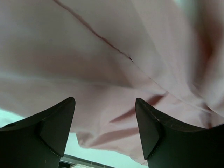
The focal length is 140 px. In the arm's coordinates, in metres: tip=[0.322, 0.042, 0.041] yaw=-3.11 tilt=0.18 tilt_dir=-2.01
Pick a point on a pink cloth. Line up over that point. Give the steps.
Pink cloth: pixel (105, 63)
Going straight down, the gripper lands at: (103, 86)
Offset right in the image: about 0.003 m
Offset up in the image: about 0.034 m
Image right, in the arm's axes = (cos(yaw), sin(yaw)) = (cos(-3.11), sin(-3.11)) = (-1.000, -0.032)
Image up, in the arm's axes = (-sin(yaw), cos(yaw)) = (0.032, -1.000)
Move = offset right * image right + offset up * image up = 0.003 * (-1.000, -0.032) + 0.034 * (0.032, -1.000) = (-0.002, -0.034) m
New position = tip + move = (0.322, 0.042) + (-0.002, -0.034) = (0.320, 0.008) m
Distance to move = sqrt((-0.002)^2 + (-0.034)^2) = 0.034 m
Lined up before the move (within 0.02 m)? 0.034 >= 0.02, so no
